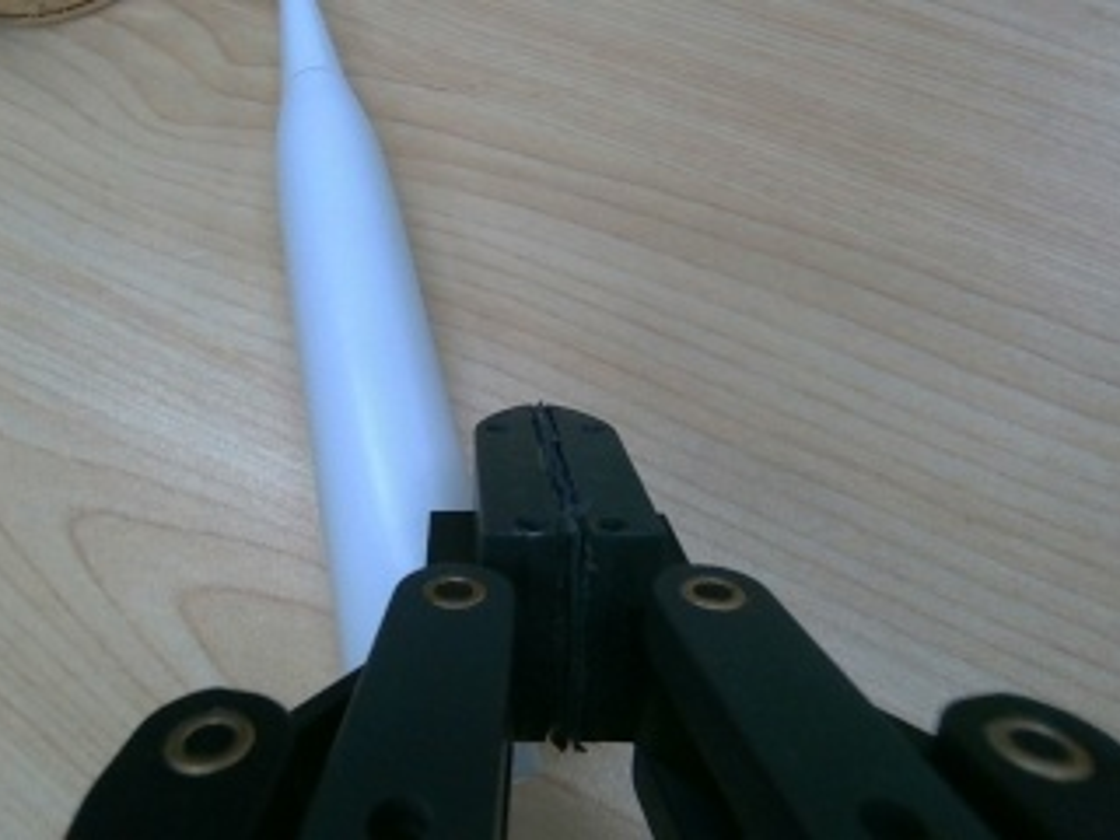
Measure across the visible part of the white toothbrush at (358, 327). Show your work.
Real size ~ 2.4 cm
Edges: (299, 336), (424, 319)
Size in the image = sqrt((424 - 299)**2 + (336 - 319)**2) = 126 px
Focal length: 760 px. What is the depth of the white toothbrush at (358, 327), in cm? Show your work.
Depth = focal length * real size / size in the image = 760 * 2.4 / 126 = 14.5 cm
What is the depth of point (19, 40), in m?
0.212
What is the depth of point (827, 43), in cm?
18.8
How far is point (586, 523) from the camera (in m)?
0.080
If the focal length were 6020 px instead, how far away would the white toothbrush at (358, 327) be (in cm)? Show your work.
Depth = focal length * real size / size in the image = 6020 * 2.4 / 126 = 114.7 cm
